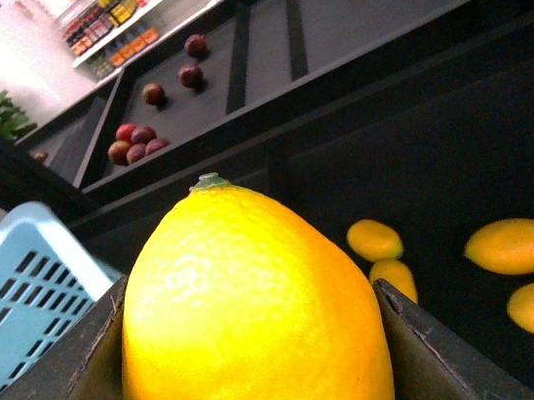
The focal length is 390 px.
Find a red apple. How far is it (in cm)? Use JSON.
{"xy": [117, 152], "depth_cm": 114.5}
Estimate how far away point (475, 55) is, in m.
0.599
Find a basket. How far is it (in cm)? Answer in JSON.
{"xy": [30, 282], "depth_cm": 35.9}
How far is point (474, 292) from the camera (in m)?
0.463
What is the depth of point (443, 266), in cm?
50.0
